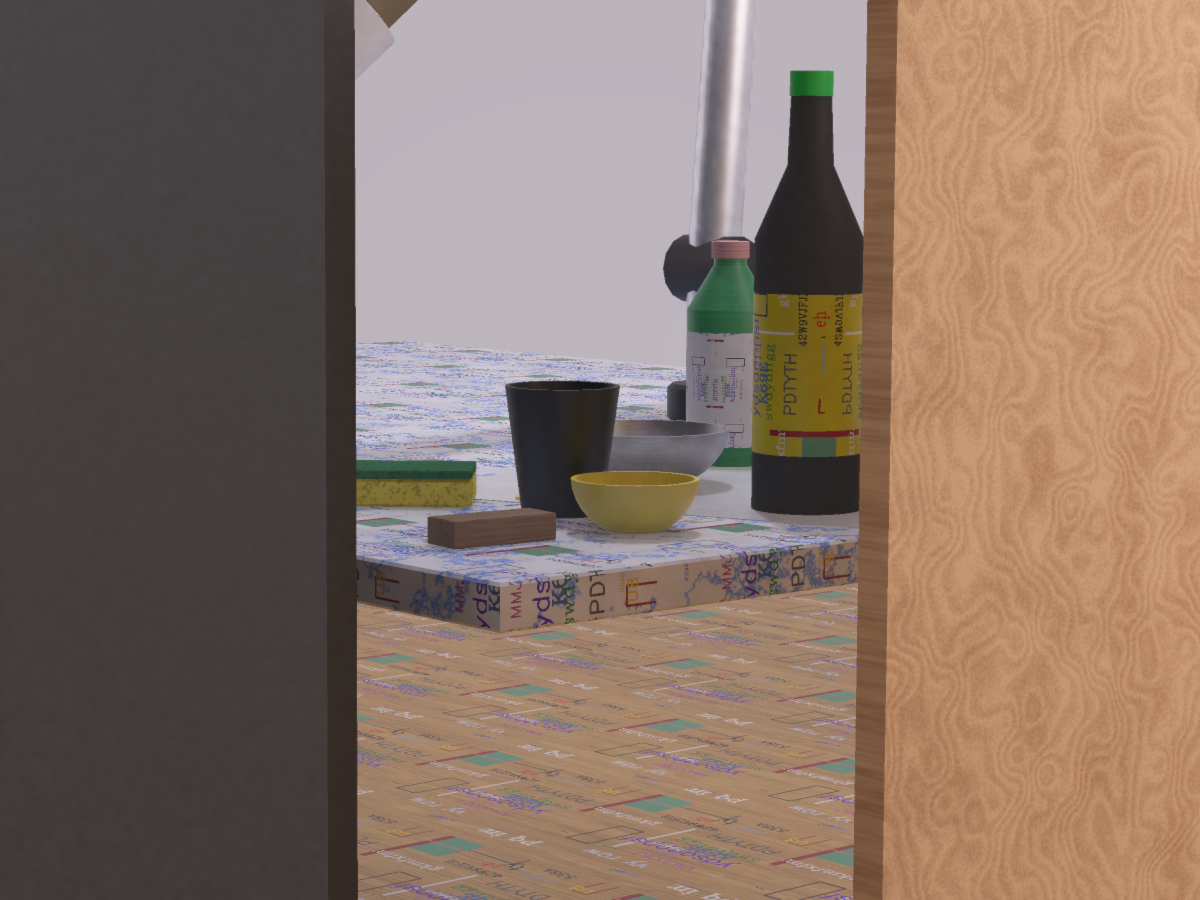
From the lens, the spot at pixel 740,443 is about 2.19 m away.
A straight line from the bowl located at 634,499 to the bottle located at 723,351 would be 0.41 m long.
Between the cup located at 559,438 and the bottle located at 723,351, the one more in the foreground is the cup.
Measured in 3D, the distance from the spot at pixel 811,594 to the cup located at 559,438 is 3.81 m.
